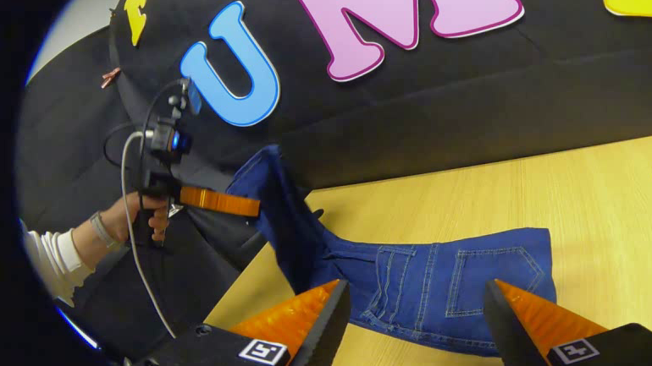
How far off is the spot at x=197, y=137 from whoever took this picture?
Options: 1.399 m | 0.543 m | 2.247 m | 0.872 m

0.872 m

Which sits in front relative to the camera, the wooden table located at x=624, y=243 or the spot at x=522, y=193?
Options: the spot at x=522, y=193 | the wooden table located at x=624, y=243

the wooden table located at x=624, y=243

Of the spot at x=569, y=149 and the blue jeans located at x=446, y=285, which is a longer way from the camera?
Options: the spot at x=569, y=149 | the blue jeans located at x=446, y=285

the spot at x=569, y=149

From the wooden table located at x=624, y=243, how far is the blue jeans located at x=446, y=285?
Options: 0.169 m | 0.269 m | 0.067 m | 0.107 m

0.269 m

Of the spot at x=215, y=126 and the spot at x=575, y=58, which one is farther from the camera?
Options: the spot at x=575, y=58 | the spot at x=215, y=126

the spot at x=215, y=126

Please report the distance between the lens and the spot at x=621, y=99.
Options: 0.074 m | 0.225 m | 0.129 m | 0.043 m

0.225 m

